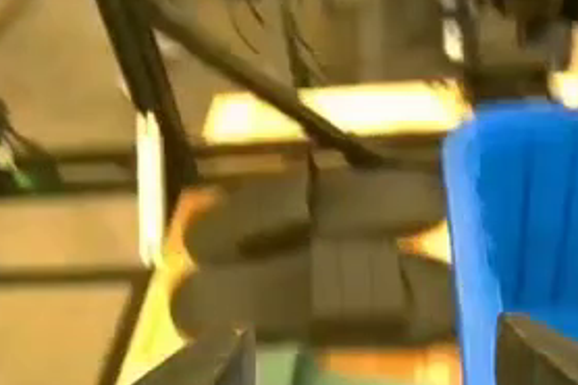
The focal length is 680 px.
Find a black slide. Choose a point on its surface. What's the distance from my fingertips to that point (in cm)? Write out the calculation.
Where the fingertips would meet: pixel (394, 341), depth ≈ 10.9 cm
Black slide: pixel (352, 292), depth ≈ 56.8 cm
Ahead = object depth − fingertip depth = 56.8 − 10.9 = 45.9 cm
Right of the fingertips ≈ 0.9 cm
Down from the fingertips ≈ 3.7 cm
Total distance = √(ahead² + right² + down²) = √(45.9² + 0.9² + 3.7²) = 46.1 cm
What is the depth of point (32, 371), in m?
1.71
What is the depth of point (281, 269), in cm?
63.2
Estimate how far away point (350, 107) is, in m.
0.85
